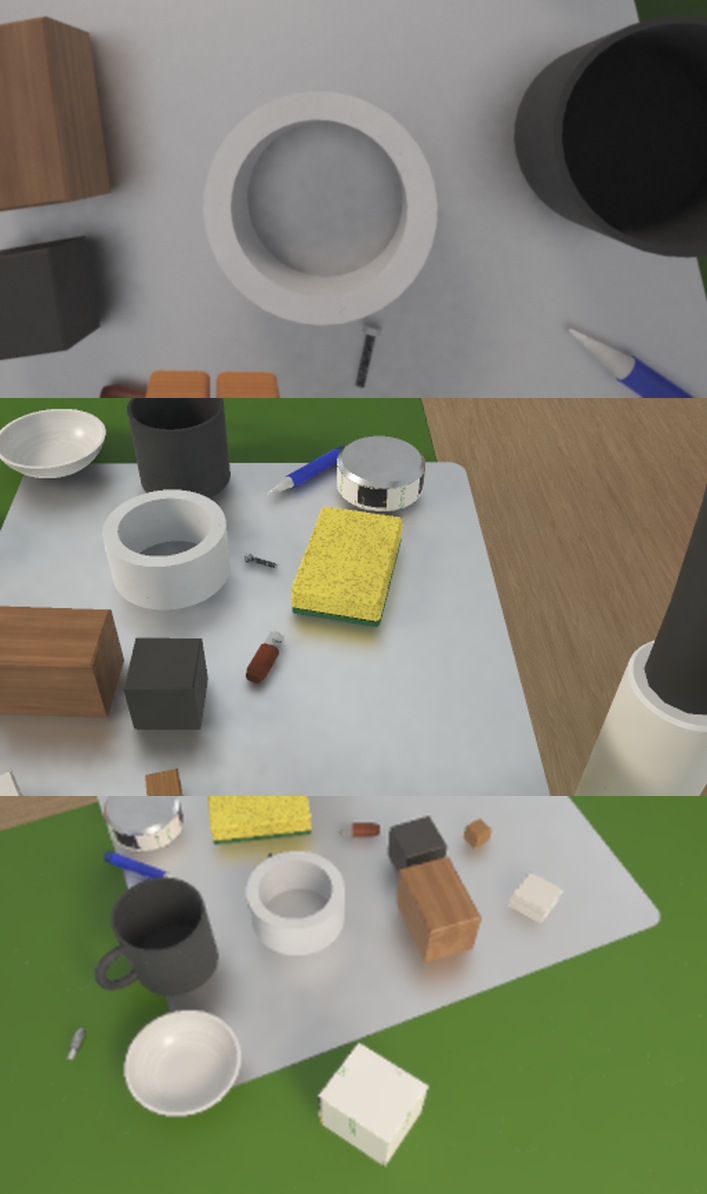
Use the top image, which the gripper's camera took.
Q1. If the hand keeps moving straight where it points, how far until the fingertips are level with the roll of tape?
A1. The roll of tape: 22.4 centimetres.

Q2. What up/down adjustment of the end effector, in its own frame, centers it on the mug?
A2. Should be 1.1 centimetres up.

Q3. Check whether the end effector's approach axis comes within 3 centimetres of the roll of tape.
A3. no

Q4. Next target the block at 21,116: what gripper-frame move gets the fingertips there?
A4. 8.8 centimetres to the left, 2.0 centimetres up and 23.2 centimetres forward in the hand's frame.

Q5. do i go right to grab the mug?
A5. yes

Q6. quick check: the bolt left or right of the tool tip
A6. The bolt? right.

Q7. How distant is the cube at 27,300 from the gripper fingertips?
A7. 25.6 centimetres.

